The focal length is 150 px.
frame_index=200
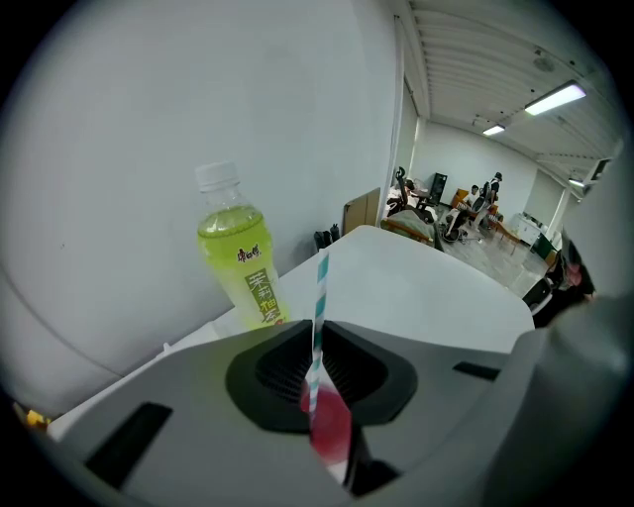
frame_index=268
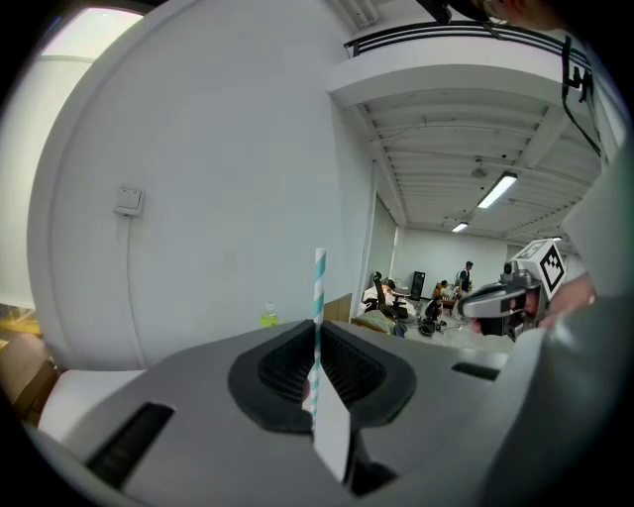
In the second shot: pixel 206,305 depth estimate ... 46.7 cm
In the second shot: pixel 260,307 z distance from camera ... 67.3 cm
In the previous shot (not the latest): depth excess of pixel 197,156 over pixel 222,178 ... 10.6 cm
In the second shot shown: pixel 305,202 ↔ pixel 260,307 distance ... 61.9 cm
